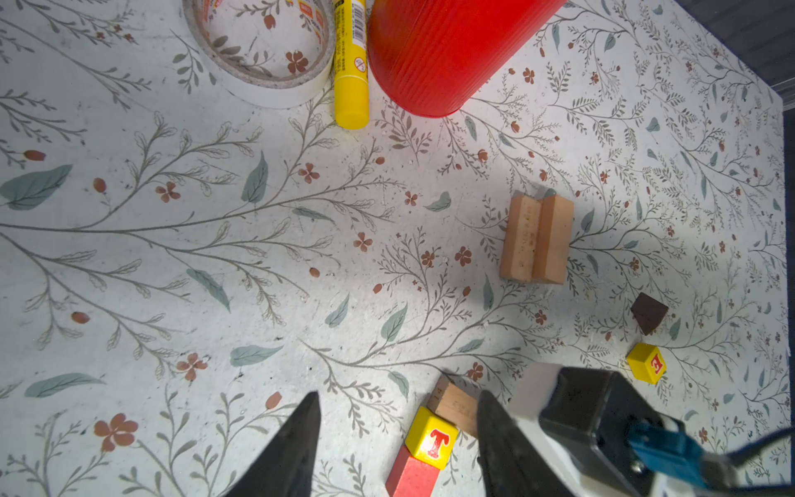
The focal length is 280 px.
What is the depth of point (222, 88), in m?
0.193
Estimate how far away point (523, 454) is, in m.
0.068
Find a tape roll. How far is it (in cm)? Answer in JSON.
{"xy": [269, 42], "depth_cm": 20.6}
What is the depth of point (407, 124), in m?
0.243
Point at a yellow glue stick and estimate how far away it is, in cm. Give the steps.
Location: (352, 88)
Edge pixels: (334, 65), (366, 64)
Size in pixels = sqrt((366 - 334)^2 + (65 - 64)^2) = 32 px
Actual size ≈ 2.4 cm
Depth = focal length * actual size / size in pixels = 280 * 2.4 / 32 = 21.0 cm
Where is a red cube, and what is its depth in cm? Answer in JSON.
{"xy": [412, 477], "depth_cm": 20.7}
